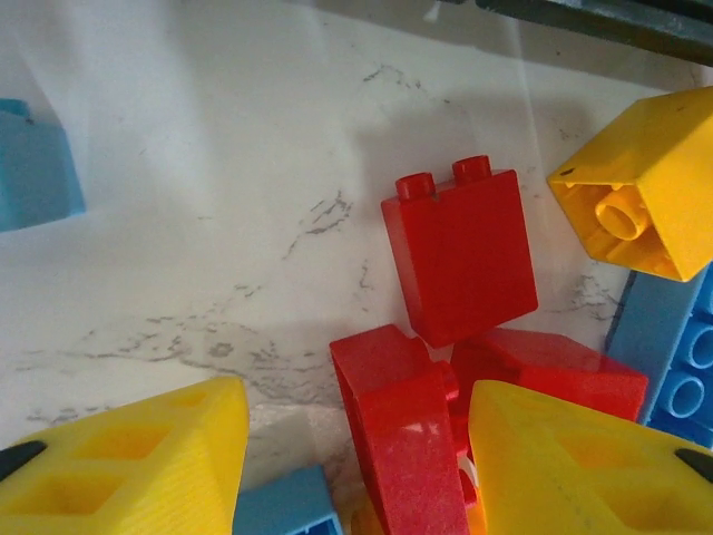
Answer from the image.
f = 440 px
If the blue brick at x=680, y=357 should be pushed toward the tilted red brick at x=401, y=435, do the fingers go on its left or right side in the camera image? Format: JSON
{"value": "right"}
Suppose the image is rotated so its left edge becomes the top edge. Would the blue brick at x=680, y=357 be below or above the tilted red brick at x=401, y=435? Format: JSON
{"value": "below"}
Reading the photo row by row from the bottom, which of the blue brick at x=680, y=357 or the yellow brick at x=641, y=195 would you reach first? Format: JSON
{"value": "the blue brick"}
